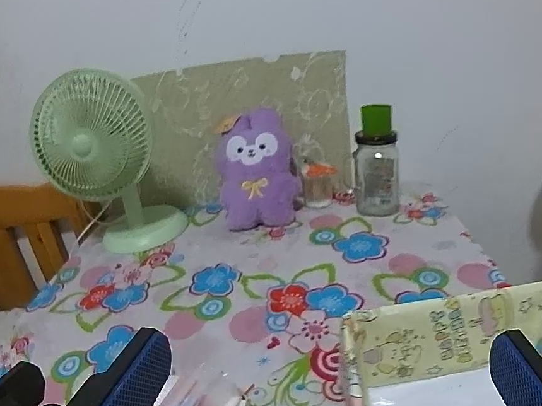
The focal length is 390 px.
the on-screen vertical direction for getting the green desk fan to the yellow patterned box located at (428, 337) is down
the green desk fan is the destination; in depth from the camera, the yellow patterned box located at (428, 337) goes farther
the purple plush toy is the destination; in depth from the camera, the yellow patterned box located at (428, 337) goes farther
